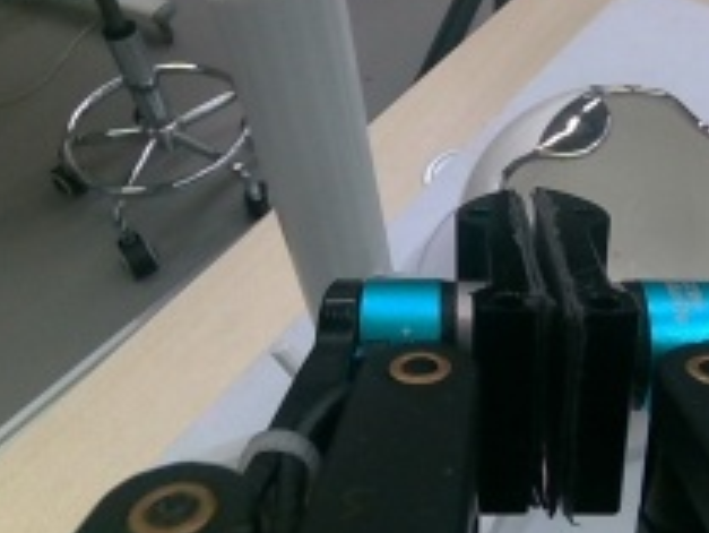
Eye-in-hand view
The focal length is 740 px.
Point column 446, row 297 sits 4 in from the camera.
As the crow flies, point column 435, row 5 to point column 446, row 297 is 64 in.
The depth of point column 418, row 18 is 62 in.
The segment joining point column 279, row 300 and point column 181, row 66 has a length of 43 in.
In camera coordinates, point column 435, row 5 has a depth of 63 in.
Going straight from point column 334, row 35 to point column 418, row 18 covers 61 in.
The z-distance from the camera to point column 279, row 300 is 16 in.
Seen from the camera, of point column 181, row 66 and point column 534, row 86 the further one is point column 181, row 66.
